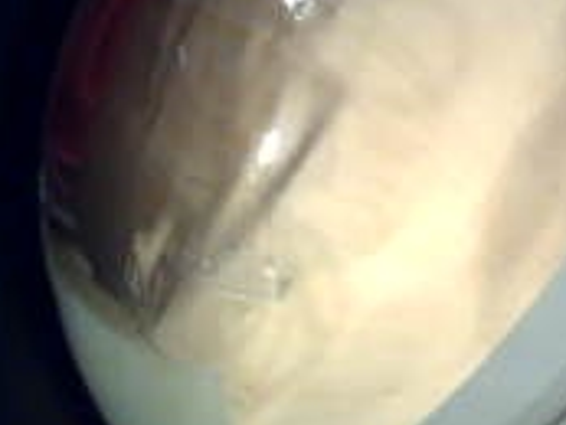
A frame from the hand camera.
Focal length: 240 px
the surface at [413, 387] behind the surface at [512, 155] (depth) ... 0.11 meters.
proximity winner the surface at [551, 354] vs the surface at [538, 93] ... The surface at [538, 93].
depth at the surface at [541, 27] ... 0.05 meters.
